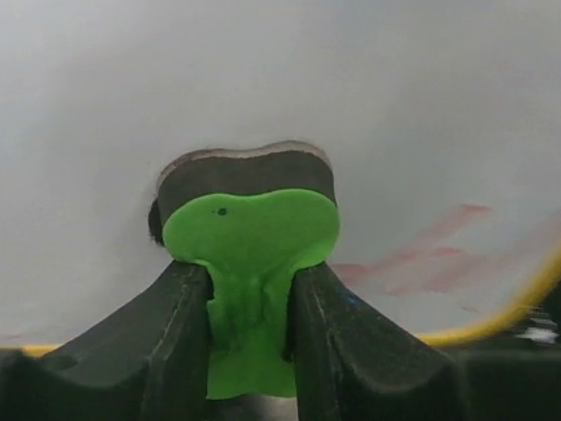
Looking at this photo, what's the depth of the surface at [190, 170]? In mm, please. 129 millimetres
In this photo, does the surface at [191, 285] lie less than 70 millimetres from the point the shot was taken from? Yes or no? no
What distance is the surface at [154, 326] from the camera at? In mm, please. 89 millimetres
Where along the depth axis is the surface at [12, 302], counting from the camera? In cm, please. 15.3 centimetres
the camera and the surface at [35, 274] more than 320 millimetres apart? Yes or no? no
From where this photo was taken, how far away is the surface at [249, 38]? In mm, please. 121 millimetres
